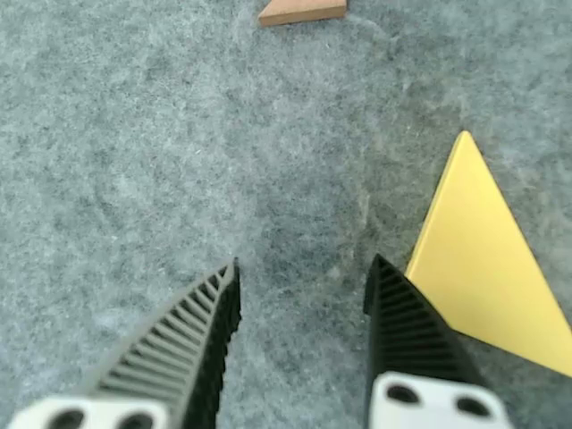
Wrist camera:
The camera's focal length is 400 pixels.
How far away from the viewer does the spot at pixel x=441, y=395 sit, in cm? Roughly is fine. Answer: 7
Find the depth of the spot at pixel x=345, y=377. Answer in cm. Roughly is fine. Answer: 16
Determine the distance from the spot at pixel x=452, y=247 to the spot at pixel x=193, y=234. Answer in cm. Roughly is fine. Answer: 10
